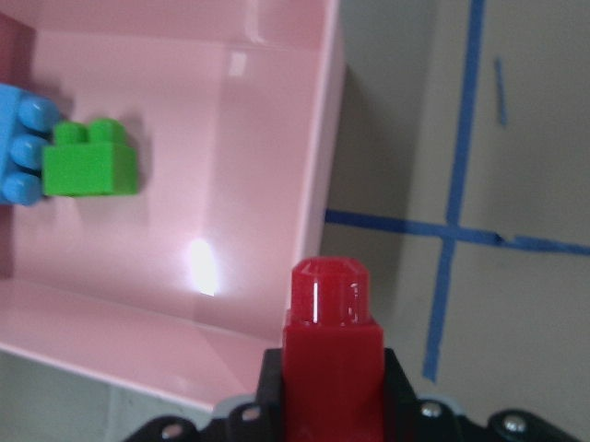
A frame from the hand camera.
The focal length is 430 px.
the green block at pixel (x=91, y=167) grasp width:
71 mm
Euclidean the green block at pixel (x=91, y=167)–the red block at pixel (x=329, y=354):
267 mm
more distant of the red block at pixel (x=329, y=354) / the green block at pixel (x=91, y=167):
the green block
